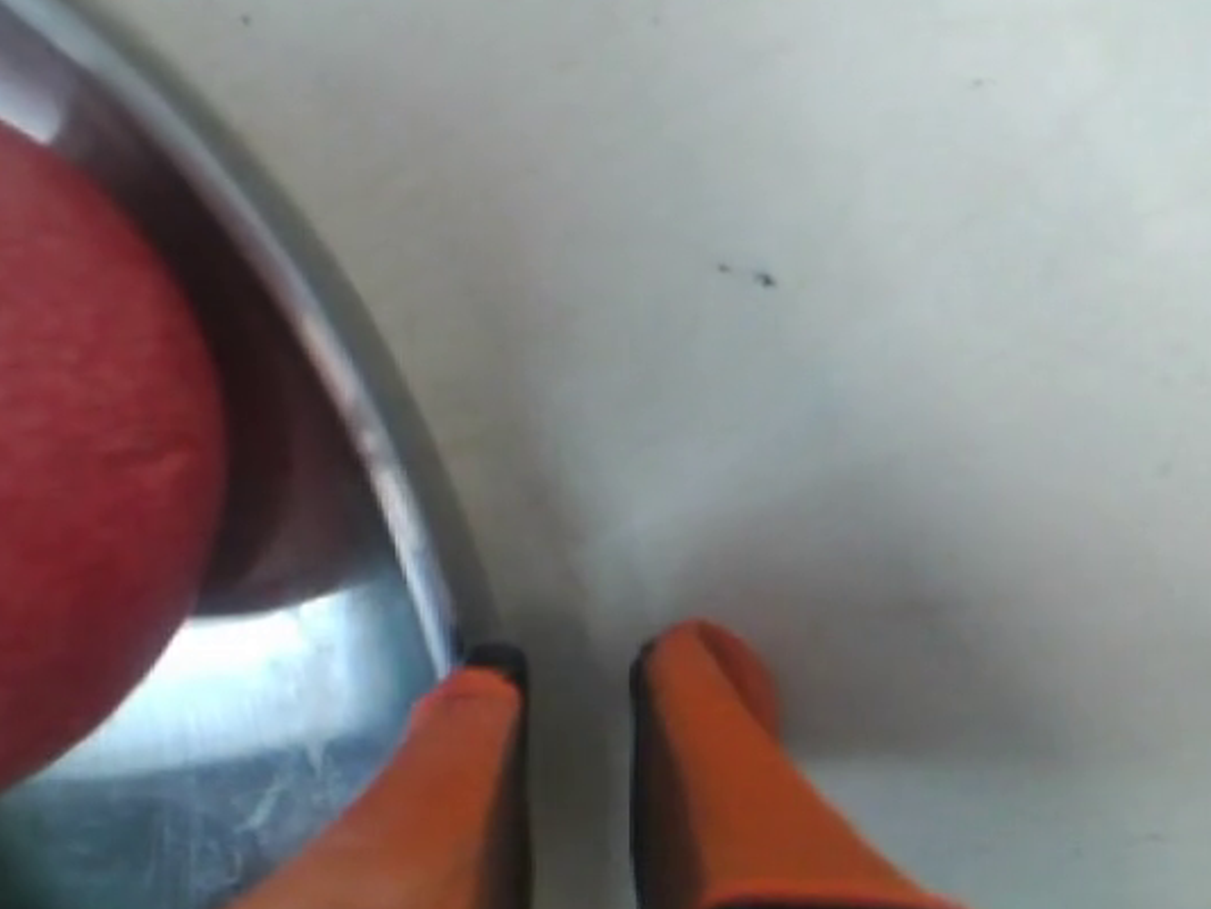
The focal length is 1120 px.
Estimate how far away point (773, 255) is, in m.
0.124
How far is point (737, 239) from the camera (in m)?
0.125
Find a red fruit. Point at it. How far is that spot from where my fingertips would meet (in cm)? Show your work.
Where the fingertips would meet: at (584, 725), depth ≈ 12.0 cm
Red fruit: at (44, 430), depth ≈ 10.4 cm
Forward = object depth - fingertip depth = 10.4 - 12.0 = -1.6 cm
Right of the fingertips ≈ -5.0 cm
Down from the fingertips ≈ -3.2 cm
Distance = sqrt(forward^2 + right^2 + down^2) = sqrt((-1.6)^2 + (-5.0)^2 + (-3.2)^2) = 6.1 cm
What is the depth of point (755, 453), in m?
0.129
